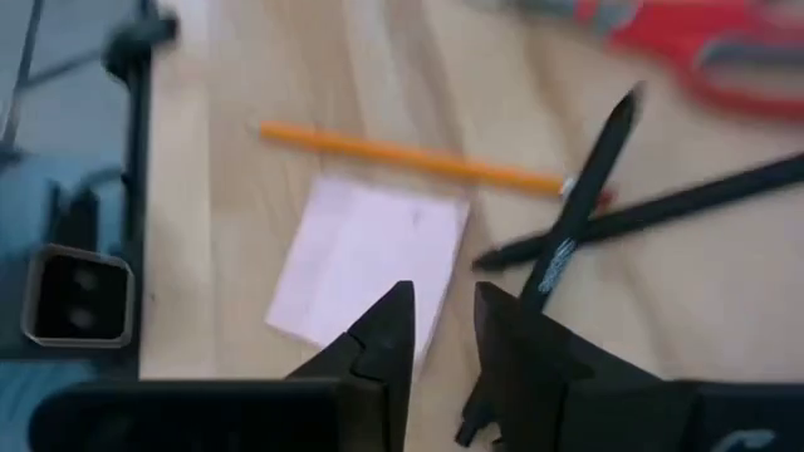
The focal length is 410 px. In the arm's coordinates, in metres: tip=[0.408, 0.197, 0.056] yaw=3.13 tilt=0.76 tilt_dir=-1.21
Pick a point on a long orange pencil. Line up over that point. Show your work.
Long orange pencil: at (400, 156)
Where the gripper would land: (478, 320)
Error right in the image ~ -0.030 m
Error up in the image ~ 0.075 m
Image right, in the arm's axes = (cos(yaw), sin(yaw)) = (cos(3.13), sin(3.13)) = (-1.000, 0.012)
Image up, in the arm's axes = (-sin(yaw), cos(yaw)) = (-0.012, -1.000)
Move = error right * image right + error up * image up = -0.030 * (-1.000, 0.012) + 0.075 * (-0.012, -1.000) = (0.029, -0.075) m
New position = tip + move = (0.408, 0.197) + (0.029, -0.075) = (0.437, 0.122) m
Distance to move = sqrt(0.029**2 + (-0.075)**2) = 0.080 m
Lined up already (within 0.02 m)? 0.080 >= 0.02, so no
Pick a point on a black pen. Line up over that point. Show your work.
Black pen: at (769, 177)
Where the gripper would land: (478, 320)
Error right in the image ~ 0.105 m
Error up in the image ~ 0.044 m
Image right, in the arm's axes = (cos(yaw), sin(yaw)) = (cos(3.13), sin(3.13)) = (-1.000, 0.012)
Image up, in the arm's axes = (-sin(yaw), cos(yaw)) = (-0.012, -1.000)
Move = error right * image right + error up * image up = 0.105 * (-1.000, 0.012) + 0.044 * (-0.012, -1.000) = (-0.106, -0.043) m
New position = tip + move = (0.408, 0.197) + (-0.106, -0.043) = (0.302, 0.154) m
Distance to move = sqrt((-0.106)**2 + (-0.043)**2) = 0.114 m
Lined up already (within 0.02 m)? 0.114 >= 0.02, so no
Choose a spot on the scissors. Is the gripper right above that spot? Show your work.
Scissors: at (705, 33)
Where the gripper would land: (478, 320)
Error right in the image ~ 0.099 m
Error up in the image ~ 0.108 m
Image right, in the arm's axes = (cos(yaw), sin(yaw)) = (cos(3.13), sin(3.13)) = (-1.000, 0.012)
Image up, in the arm's axes = (-sin(yaw), cos(yaw)) = (-0.012, -1.000)
Move = error right * image right + error up * image up = 0.099 * (-1.000, 0.012) + 0.108 * (-0.012, -1.000) = (-0.100, -0.107) m
New position = tip + move = (0.408, 0.197) + (-0.100, -0.107) = (0.308, 0.090) m
Distance to move = sqrt((-0.100)**2 + (-0.107)**2) = 0.146 m
Lined up (within 0.02 m)? 0.146 >= 0.02, so no
